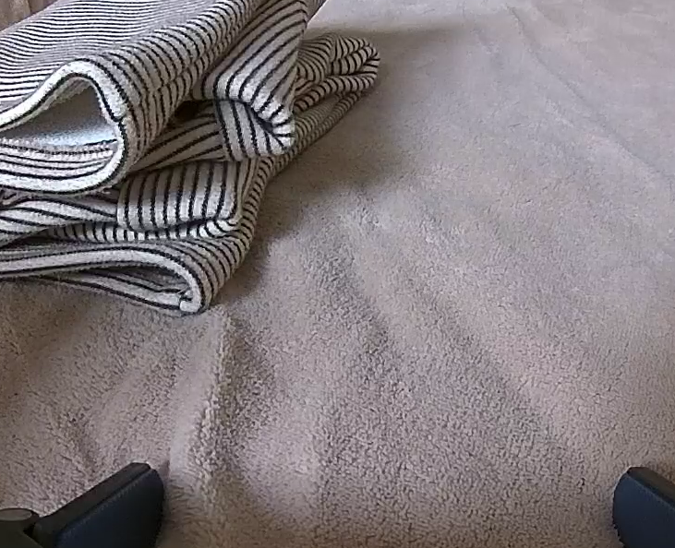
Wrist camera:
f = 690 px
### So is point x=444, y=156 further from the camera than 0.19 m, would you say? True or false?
True.

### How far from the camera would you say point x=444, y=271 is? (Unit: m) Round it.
0.20 m.

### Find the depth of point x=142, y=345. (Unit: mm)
182 mm.

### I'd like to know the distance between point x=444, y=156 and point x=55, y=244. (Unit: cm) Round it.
14 cm.

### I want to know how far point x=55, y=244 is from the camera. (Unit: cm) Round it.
20 cm.

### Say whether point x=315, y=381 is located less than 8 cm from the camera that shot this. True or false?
False.

